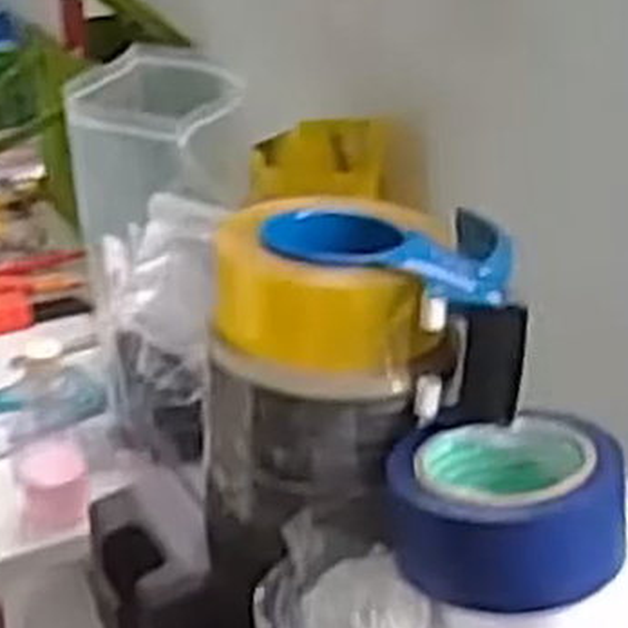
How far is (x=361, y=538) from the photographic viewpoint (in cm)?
69.8

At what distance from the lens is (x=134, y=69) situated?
4.209ft

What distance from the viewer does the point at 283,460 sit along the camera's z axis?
69.2cm

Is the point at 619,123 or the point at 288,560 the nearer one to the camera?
the point at 288,560

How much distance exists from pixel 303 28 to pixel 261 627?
33.08 inches

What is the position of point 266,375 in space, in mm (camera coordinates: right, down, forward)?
(-23, 31, 679)

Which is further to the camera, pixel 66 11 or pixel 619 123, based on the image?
pixel 66 11

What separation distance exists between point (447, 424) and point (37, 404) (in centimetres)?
69.1

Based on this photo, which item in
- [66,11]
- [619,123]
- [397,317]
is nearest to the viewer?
[397,317]

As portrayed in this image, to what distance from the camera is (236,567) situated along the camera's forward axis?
2.419ft

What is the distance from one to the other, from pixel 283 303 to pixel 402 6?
0.579 metres

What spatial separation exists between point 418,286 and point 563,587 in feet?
0.512

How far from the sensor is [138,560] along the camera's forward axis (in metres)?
0.742

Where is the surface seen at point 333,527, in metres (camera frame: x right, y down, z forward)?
(0.010, 0.109, 0.697)

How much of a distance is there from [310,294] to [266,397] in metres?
0.056

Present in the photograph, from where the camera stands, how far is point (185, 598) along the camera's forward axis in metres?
0.728

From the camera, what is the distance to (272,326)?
2.277ft

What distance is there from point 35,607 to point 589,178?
60.8 centimetres

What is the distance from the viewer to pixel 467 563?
601 mm

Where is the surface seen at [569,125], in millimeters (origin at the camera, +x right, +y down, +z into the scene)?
(196, -144, 1049)

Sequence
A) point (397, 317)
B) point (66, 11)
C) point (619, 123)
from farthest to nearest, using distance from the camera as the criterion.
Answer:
point (66, 11)
point (619, 123)
point (397, 317)

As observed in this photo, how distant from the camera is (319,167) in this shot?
1.326 m

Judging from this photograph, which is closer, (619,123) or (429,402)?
(429,402)
